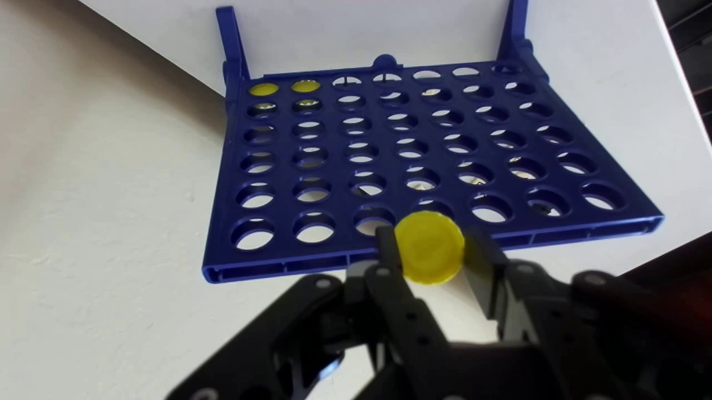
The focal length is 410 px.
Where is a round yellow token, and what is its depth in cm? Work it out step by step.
Pixel: (428, 248)
Edge pixels: (424, 211), (439, 283)
Apparent span = √((439 − 424)² + (283 − 211)²) = 74 px
Actual span ≈ 3.0 cm
Distance from the camera = focal length × actual span ÷ apparent span = 410 × 3.0 ÷ 74 = 16.6 cm
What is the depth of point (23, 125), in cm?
29.8
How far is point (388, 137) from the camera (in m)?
0.28
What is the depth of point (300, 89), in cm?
32.7
